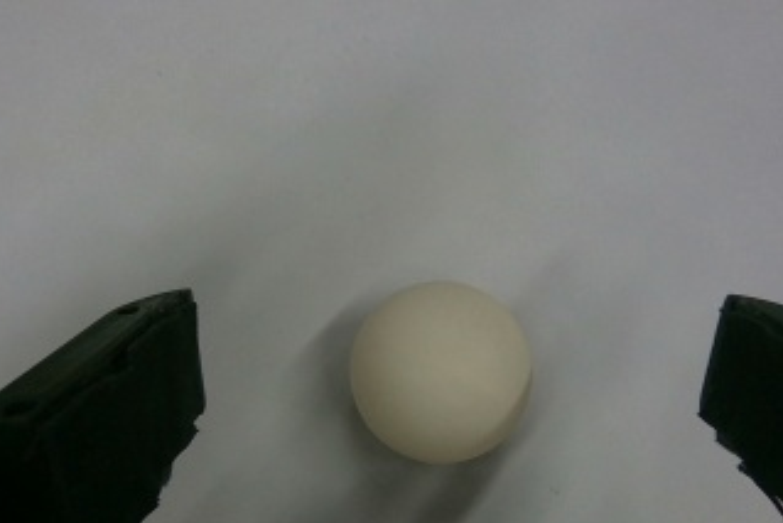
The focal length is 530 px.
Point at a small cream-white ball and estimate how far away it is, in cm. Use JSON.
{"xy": [440, 371], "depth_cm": 10.3}
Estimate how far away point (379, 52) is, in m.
0.17
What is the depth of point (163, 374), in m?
0.08
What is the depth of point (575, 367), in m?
0.14
